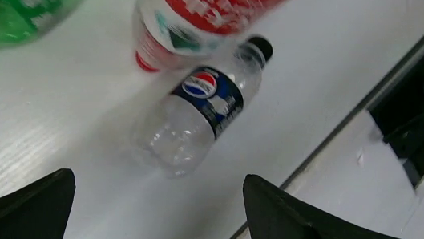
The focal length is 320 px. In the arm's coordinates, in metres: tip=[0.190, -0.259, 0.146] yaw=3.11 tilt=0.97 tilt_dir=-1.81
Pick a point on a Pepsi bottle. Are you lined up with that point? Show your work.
Pepsi bottle: at (206, 112)
Spot straight below the gripper: (120, 169)
Offset right in the picture: about 0.057 m
Offset up in the picture: about 0.045 m
Picture right, in the arm's axes = (cos(yaw), sin(yaw)) = (cos(3.11), sin(3.11)) = (-1.000, 0.032)
Picture up, in the arm's axes = (-sin(yaw), cos(yaw)) = (-0.032, -1.000)
Move = offset right * picture right + offset up * picture up = 0.057 * (-1.000, 0.032) + 0.045 * (-0.032, -1.000) = (-0.058, -0.043) m
Target = tip + move = (0.190, -0.259) + (-0.058, -0.043) = (0.132, -0.302) m
Distance to move = sqrt((-0.058)^2 + (-0.043)^2) = 0.072 m
Lined up (within 0.02 m)? 0.072 >= 0.02, so no
